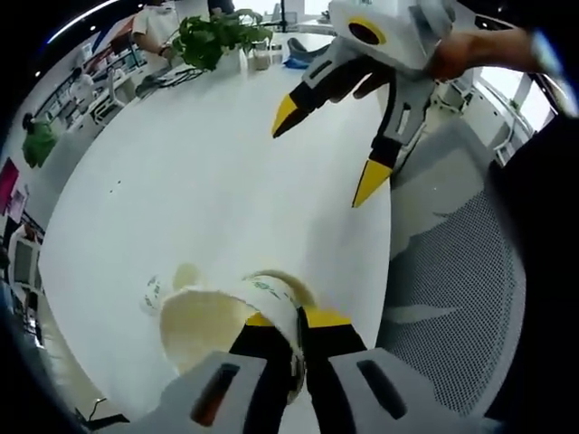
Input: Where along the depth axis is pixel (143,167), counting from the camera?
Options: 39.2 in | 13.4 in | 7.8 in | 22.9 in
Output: 13.4 in
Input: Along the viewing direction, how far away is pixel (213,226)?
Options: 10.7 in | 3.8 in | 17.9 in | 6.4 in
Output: 10.7 in
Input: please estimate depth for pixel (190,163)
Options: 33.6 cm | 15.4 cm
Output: 33.6 cm
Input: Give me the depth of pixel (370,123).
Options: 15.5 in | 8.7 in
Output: 15.5 in
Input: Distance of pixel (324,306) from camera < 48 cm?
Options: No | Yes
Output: Yes
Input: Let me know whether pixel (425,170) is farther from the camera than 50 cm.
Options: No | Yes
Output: No
